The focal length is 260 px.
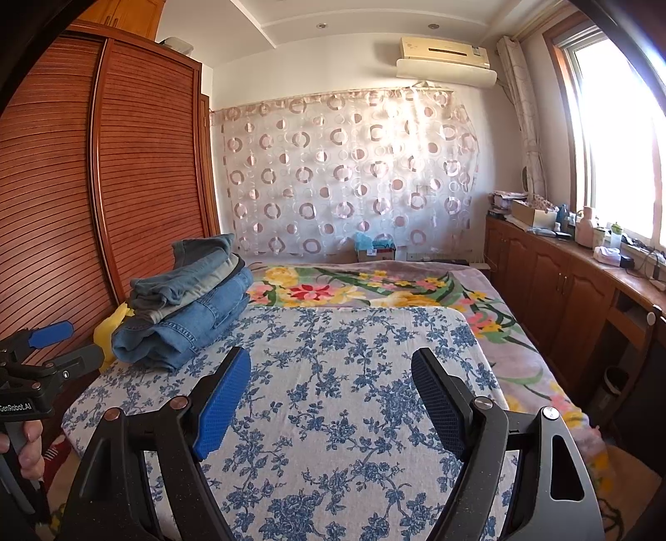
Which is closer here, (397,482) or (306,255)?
(397,482)

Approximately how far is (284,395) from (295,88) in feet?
7.679

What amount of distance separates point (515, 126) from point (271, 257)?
2.496m

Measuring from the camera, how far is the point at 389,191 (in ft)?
6.564

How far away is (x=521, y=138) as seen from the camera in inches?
57.60

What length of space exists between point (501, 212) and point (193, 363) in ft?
6.691

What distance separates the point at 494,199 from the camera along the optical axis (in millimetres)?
1685

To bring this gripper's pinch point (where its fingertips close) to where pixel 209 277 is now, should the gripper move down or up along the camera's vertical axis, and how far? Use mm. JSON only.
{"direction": "up", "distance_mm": 45}

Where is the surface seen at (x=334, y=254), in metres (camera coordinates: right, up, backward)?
(0.072, 0.247, -2.229)

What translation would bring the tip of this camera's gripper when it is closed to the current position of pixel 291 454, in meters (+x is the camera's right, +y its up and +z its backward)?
(-0.027, -0.089, -0.037)

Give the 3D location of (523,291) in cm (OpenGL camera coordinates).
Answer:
(120.8, -4.2, -129.5)

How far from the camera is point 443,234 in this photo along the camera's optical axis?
2056mm

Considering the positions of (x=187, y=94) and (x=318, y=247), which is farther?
(x=318, y=247)

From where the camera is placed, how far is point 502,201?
162.5 centimetres

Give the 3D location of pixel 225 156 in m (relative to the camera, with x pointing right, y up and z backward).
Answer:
(-0.901, 1.148, -2.058)

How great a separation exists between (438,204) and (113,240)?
219.0cm

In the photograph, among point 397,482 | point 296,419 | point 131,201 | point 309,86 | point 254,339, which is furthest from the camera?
point 309,86

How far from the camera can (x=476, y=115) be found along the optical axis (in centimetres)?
162.7

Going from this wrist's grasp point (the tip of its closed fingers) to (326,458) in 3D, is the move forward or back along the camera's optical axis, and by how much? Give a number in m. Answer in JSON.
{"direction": "forward", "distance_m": 0.032}

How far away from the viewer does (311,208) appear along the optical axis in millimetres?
2119

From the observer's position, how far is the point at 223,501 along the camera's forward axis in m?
0.124

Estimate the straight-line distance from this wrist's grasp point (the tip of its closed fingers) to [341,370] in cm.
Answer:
13.7

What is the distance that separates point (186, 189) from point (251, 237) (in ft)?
3.511

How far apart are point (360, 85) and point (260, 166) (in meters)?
1.094

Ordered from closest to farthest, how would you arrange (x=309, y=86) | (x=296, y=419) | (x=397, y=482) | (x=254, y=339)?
1. (x=397, y=482)
2. (x=296, y=419)
3. (x=254, y=339)
4. (x=309, y=86)

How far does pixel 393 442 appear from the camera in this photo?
0.552 ft
